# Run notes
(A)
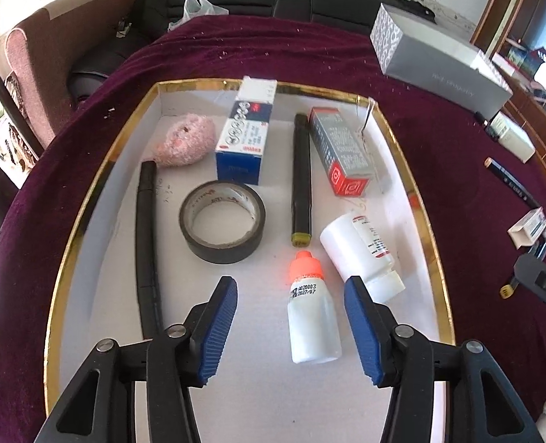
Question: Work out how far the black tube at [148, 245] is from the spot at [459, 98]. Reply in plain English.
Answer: The black tube at [148, 245] and the spot at [459, 98] sit about 54.8 cm from each other.

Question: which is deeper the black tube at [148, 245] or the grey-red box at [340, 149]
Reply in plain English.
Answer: Of the black tube at [148, 245] and the grey-red box at [340, 149], the more distant from the viewpoint is the grey-red box.

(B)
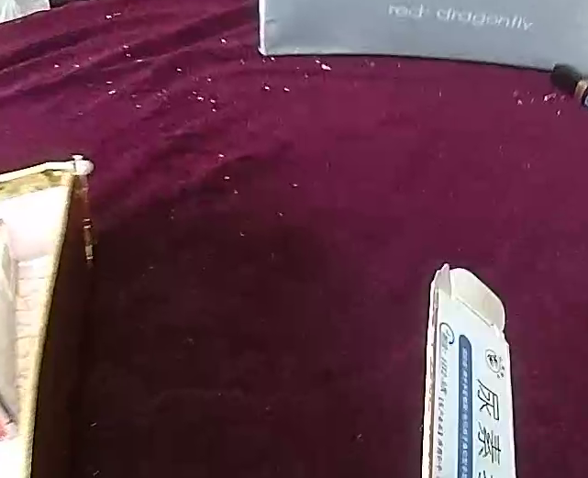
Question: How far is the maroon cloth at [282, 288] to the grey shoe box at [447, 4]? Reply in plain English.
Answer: The segment joining the maroon cloth at [282, 288] and the grey shoe box at [447, 4] has a length of 26.3 cm.

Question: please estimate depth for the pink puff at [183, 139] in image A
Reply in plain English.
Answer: The pink puff at [183, 139] in image A sits 17.8 cm from the camera.

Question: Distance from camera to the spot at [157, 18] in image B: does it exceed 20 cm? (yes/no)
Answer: yes

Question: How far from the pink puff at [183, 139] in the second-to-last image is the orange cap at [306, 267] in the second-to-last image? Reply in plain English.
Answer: The segment joining the orange cap at [306, 267] in the second-to-last image and the pink puff at [183, 139] in the second-to-last image has a length of 13.0 cm.

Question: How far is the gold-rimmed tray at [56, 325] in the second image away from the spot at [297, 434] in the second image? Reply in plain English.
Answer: The straight-line distance between the gold-rimmed tray at [56, 325] in the second image and the spot at [297, 434] in the second image is 8.6 cm.

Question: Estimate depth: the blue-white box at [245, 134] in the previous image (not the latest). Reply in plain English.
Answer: The z-distance from the camera to the blue-white box at [245, 134] in the previous image (not the latest) is 17.8 cm.

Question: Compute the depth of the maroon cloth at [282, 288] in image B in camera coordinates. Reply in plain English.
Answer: The z-distance from the camera to the maroon cloth at [282, 288] in image B is 21.9 cm.

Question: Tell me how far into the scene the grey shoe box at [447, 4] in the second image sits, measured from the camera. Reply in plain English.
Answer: The camera depth at the grey shoe box at [447, 4] in the second image is 37.1 cm.

